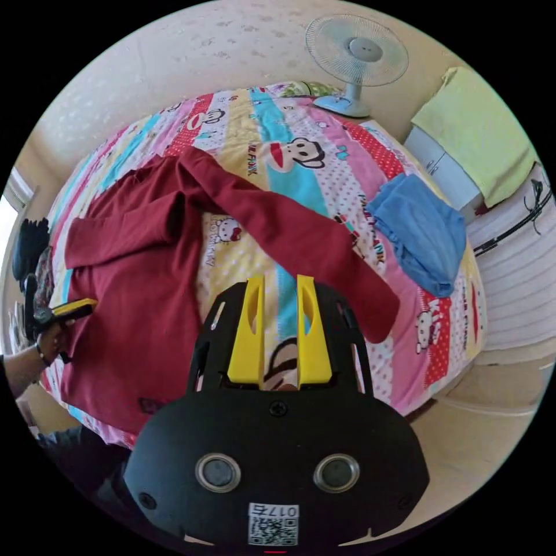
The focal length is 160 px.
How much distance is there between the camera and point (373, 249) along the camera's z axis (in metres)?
0.28

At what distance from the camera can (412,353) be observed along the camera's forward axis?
231mm

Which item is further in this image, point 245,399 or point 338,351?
point 338,351

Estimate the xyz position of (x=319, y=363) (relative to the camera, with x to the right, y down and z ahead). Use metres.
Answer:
(0.018, 0.035, 0.064)

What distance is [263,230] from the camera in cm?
25.1

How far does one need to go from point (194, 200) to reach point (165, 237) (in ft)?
0.29

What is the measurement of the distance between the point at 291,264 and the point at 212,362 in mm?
197

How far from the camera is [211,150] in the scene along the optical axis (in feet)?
1.13

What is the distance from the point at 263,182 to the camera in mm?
311

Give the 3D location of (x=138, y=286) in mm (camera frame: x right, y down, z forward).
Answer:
(-259, 8, 233)

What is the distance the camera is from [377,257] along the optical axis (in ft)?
0.91

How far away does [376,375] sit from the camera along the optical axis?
0.22 m

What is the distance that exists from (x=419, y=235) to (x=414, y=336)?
0.22m

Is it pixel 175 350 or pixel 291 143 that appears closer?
pixel 175 350

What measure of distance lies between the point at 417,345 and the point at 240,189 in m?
0.45

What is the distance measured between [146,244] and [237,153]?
0.32 meters

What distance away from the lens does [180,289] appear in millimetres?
237

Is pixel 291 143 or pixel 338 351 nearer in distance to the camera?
pixel 338 351

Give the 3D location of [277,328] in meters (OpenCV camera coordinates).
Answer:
(-0.001, 0.066, 0.229)

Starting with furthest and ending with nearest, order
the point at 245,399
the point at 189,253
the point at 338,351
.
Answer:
the point at 189,253 → the point at 338,351 → the point at 245,399

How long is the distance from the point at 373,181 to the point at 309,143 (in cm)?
21.6

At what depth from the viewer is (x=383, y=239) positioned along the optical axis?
0.29m

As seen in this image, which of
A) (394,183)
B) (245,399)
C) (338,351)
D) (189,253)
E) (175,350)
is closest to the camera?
(245,399)
